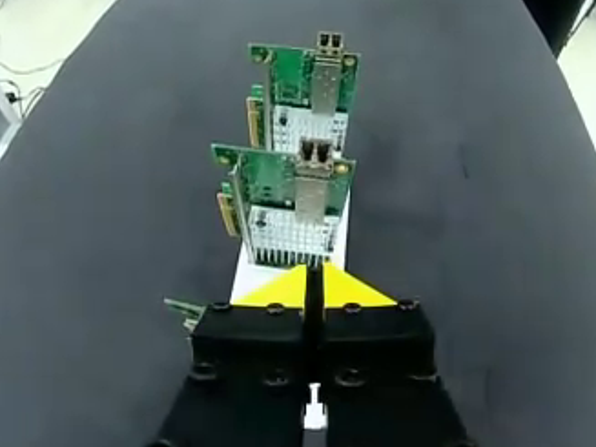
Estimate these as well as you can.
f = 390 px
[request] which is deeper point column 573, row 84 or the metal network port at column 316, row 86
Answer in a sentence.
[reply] The more distant is point column 573, row 84.
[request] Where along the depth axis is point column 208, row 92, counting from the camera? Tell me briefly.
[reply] Approximately 387 mm.
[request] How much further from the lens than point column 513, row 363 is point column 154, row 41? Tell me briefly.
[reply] Something like 187 mm.
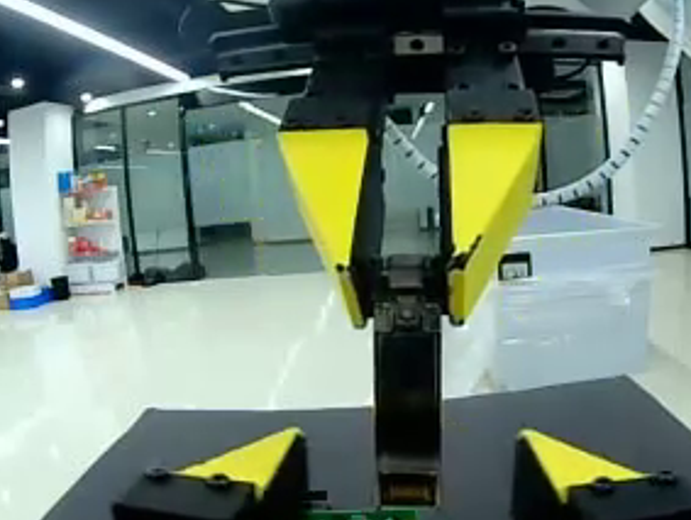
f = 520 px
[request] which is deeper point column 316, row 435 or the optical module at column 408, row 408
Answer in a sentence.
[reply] The more distant is point column 316, row 435.
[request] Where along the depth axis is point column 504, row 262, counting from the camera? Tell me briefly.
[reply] Approximately 2256 mm.
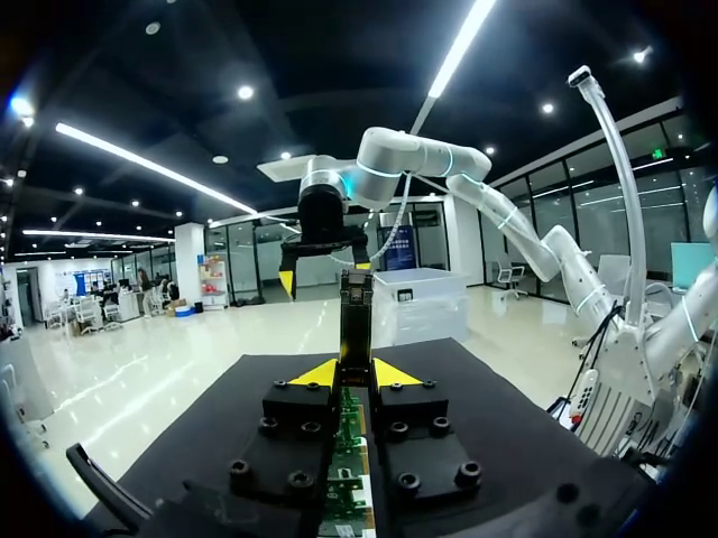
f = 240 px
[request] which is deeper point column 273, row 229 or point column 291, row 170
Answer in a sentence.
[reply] The more distant is point column 273, row 229.
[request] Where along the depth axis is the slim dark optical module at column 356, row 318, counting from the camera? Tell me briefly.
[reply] Approximately 107 mm.
